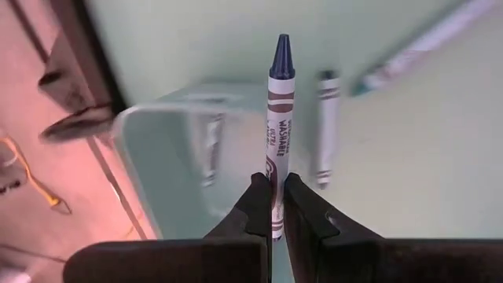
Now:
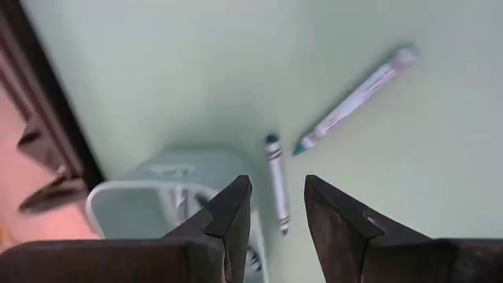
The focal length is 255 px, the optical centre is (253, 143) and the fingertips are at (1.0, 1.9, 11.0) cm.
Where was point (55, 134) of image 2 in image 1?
[83, 63]
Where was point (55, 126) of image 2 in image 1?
[84, 53]
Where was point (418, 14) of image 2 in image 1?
out of view
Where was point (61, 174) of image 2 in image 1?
[85, 106]
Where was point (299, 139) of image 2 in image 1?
[362, 77]
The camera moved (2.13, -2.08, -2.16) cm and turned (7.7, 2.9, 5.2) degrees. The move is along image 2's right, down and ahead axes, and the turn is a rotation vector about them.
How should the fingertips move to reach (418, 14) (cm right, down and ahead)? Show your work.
Match in image 1: out of view, so can't triangulate
Depth by eye ≈ 12.7 cm
Right of the camera = (x - centre x) * depth / focal length = (418 - 253) * 12.7 / 255 = 8.2 cm
Down from the camera = (y - centre y) * depth / focal length = (14 - 143) * 12.7 / 255 = -6.4 cm
Offset = (right, down, depth) - fingertips = (8.2, -6.4, 12.7) - (1.0, 1.9, 11.0) = (7.2, -8.3, 1.7) cm
Between the fingers? no
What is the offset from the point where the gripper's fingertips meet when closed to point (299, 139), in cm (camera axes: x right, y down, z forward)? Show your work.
Match in image 1: (362, 77)
Lens distortion: small
Without the rotation = (362, 77) rotated by (-7.7, -2.9, -5.2) degrees = (340, 105)
Shift in x = 340 - 299 = 41 px
Pixels from centre = 340 - 253 = 87 px
Depth = (focal length * move right - pixels from centre * move ahead) / shift = (255 * 2.13 - 87 * (-2.16)) / 41 = (543.15 - (-187.92)) / 41 = 731.07 / 41 = 17.8 cm
Right of the camera = (x - centre x) * depth / focal length = (299 - 253) * 17.8 / 255 = 3.2 cm
Down from the camera = (y - centre y) * depth / focal length = (139 - 143) * 17.8 / 255 = -0.3 cm
Offset = (right, down, depth) - fingertips = (3.2, -0.3, 17.8) - (1.0, 1.9, 11.0) = (2.2, -2.2, 6.8) cm
Between the fingers? no
